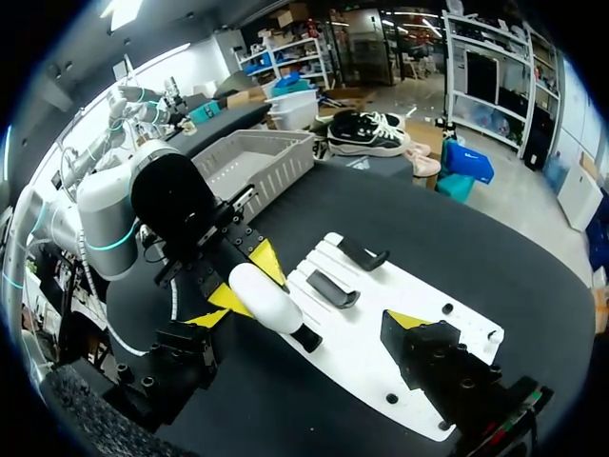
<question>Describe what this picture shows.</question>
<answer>A robot gripper with yellow-tipped jaws is by a white object over a white board with black fittings on a dark table, with another robot arm, a grey crate, shoes and shelves around it.</answer>
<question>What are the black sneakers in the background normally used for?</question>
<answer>Wearing on the feet</answer>
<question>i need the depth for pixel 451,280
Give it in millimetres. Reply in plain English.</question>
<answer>Pixel 451,280 has a depth from the camera of 217 mm.</answer>
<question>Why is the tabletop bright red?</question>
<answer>The tabletop isn't red; it is black or very dark grey.</answer>
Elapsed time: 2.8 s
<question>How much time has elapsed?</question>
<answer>The elapsed time is 2.8 s.</answer>
